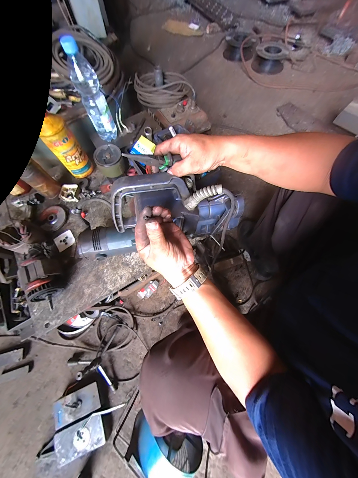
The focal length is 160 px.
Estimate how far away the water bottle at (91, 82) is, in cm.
48.7
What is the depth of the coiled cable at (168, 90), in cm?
74.1
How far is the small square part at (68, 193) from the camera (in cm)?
59.2
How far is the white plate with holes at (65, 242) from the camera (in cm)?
54.2
